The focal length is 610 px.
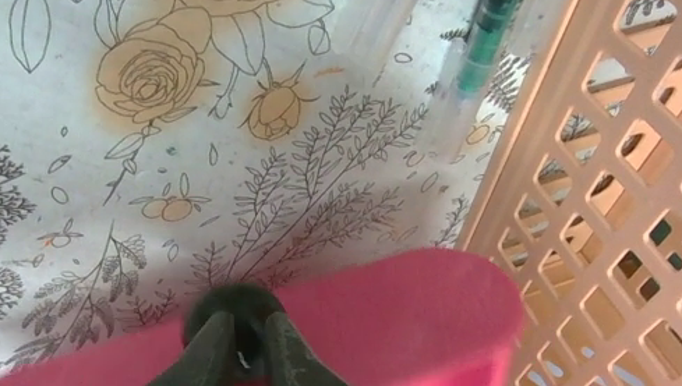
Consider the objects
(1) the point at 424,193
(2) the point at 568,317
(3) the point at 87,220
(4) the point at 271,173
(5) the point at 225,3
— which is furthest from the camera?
(1) the point at 424,193

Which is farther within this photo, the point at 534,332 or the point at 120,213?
the point at 534,332

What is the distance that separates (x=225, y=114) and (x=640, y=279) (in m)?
0.129

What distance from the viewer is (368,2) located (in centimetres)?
15.9

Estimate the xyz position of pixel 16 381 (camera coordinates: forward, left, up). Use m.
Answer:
(0.162, 0.096, -0.055)

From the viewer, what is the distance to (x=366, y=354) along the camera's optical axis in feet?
0.577

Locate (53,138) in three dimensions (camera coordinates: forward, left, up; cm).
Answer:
(14.6, 7.3, 1.4)

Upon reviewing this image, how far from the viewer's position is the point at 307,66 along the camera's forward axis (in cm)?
16.6

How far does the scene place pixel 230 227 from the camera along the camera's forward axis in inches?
8.02

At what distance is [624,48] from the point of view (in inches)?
6.86

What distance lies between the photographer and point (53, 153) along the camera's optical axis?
0.488ft

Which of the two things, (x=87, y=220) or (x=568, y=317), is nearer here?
(x=87, y=220)

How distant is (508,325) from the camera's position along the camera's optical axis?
18.8cm

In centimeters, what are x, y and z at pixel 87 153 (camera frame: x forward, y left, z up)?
(15.4, 6.7, 1.1)

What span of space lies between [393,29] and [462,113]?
0.052 m

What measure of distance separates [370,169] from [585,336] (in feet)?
0.302

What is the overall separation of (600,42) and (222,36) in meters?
0.104

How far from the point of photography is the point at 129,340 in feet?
0.556

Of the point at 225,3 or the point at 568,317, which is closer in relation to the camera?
the point at 225,3

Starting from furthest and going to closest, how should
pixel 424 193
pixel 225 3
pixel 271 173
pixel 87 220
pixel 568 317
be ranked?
pixel 424 193 → pixel 568 317 → pixel 271 173 → pixel 87 220 → pixel 225 3

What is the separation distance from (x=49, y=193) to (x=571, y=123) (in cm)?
16.1

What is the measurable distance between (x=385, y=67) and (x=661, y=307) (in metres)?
0.103

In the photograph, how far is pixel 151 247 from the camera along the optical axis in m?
0.193
